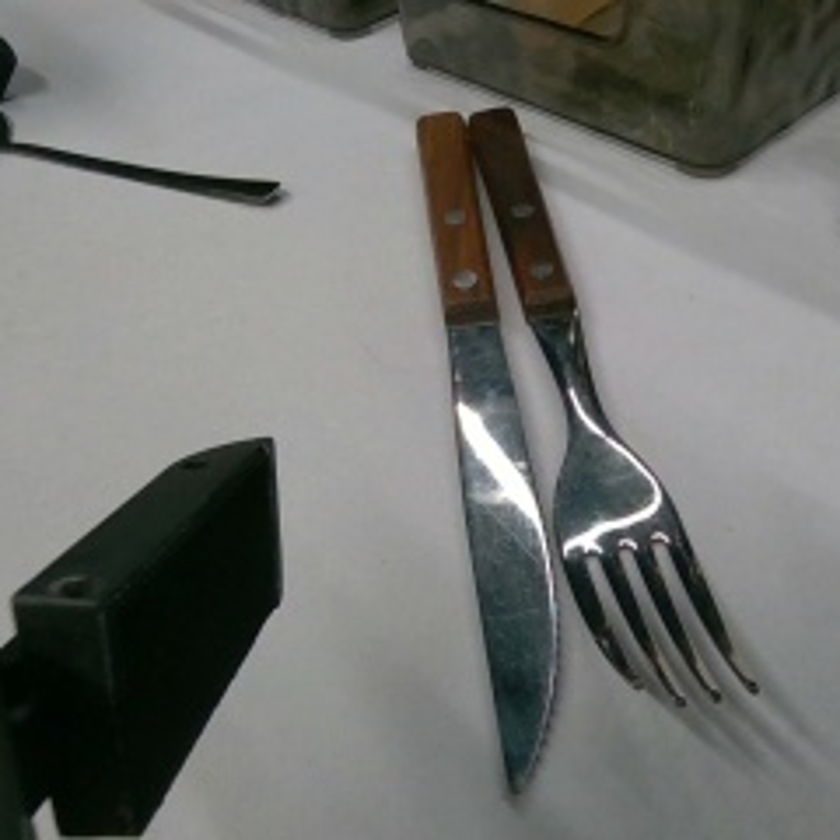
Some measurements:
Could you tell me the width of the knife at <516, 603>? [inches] 0.5 inches.
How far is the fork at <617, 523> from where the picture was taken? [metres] 0.147 metres.
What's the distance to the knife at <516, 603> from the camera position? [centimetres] 13.7 centimetres.
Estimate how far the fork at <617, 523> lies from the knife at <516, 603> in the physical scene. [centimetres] 2.6 centimetres.
